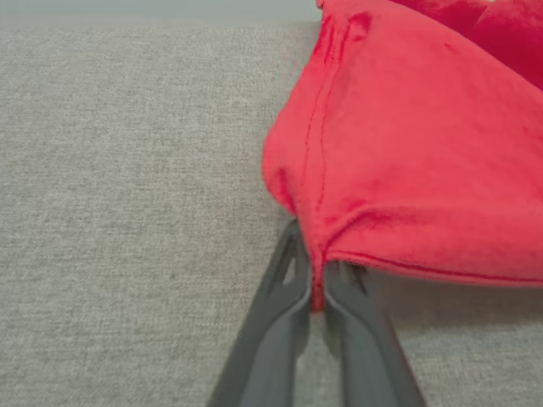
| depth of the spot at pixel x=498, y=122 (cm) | 16.8 |
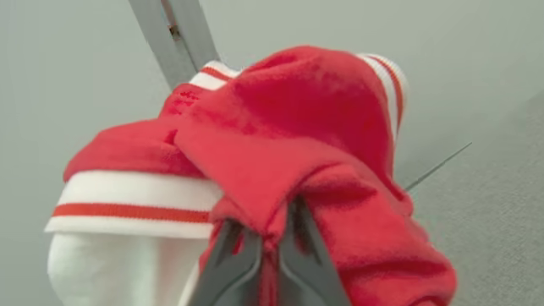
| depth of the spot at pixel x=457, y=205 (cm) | 48.8 |
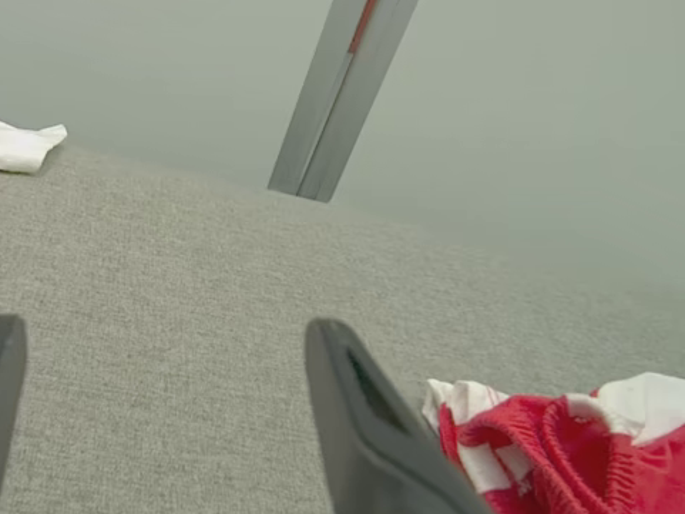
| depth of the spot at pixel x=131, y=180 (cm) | 40.2 |
